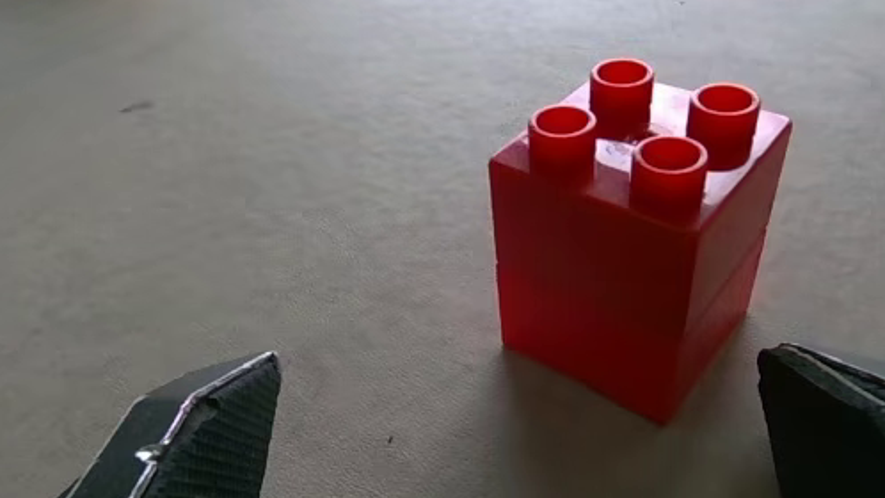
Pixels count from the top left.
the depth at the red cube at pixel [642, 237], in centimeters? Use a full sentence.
Seen from the camera, the red cube at pixel [642, 237] lies at a depth of 8.9 centimeters.
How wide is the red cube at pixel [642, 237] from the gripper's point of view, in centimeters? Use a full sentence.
A grasp on the red cube at pixel [642, 237] requires a jaw opening of about 4.1 centimeters.
